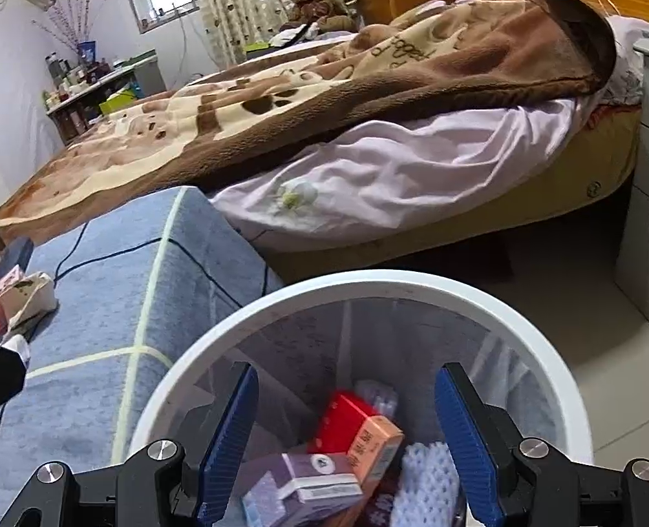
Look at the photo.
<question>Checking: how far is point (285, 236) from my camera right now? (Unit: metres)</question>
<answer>Around 0.584 m.</answer>
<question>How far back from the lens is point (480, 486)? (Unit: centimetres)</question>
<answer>It's 7.1 cm away.</answer>
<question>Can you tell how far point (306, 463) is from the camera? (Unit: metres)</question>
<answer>0.224 m or so.</answer>
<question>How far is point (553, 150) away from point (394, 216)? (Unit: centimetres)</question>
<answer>About 28.9 cm.</answer>
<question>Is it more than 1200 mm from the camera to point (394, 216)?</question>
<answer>no</answer>
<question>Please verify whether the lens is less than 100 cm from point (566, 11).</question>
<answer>yes</answer>
